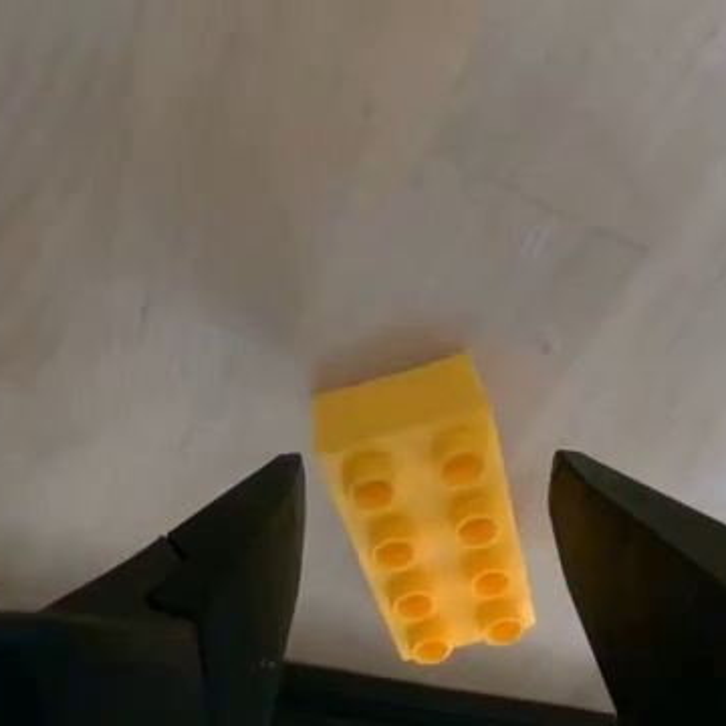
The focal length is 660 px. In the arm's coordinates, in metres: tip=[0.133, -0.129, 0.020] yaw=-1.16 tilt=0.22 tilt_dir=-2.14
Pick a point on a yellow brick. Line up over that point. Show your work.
Yellow brick: pixel (420, 529)
Where the gripper would land: (414, 443)
Gap right in the image ≈ 0.002 m
Gap up in the image ≈ -0.020 m
Image right, in the arm's axes = (cos(yaw), sin(yaw)) = (cos(-1.16), sin(-1.16)) = (0.399, -0.917)
Image up, in the arm's axes = (-sin(yaw), cos(yaw)) = (0.917, 0.399)
Move = gap right × image right + gap up × image up = 0.002 × (0.399, -0.917) + (-0.020) × (0.917, 0.399) = (-0.018, -0.010) m
Goal = tip + move = (0.133, -0.129) + (-0.018, -0.010) = (0.115, -0.139) m
Distance to move = √((-0.018)² + (-0.010)²) = 0.021 m
Already lined up (within 0.02 m)? 0.021 ≥ 0.02, so no
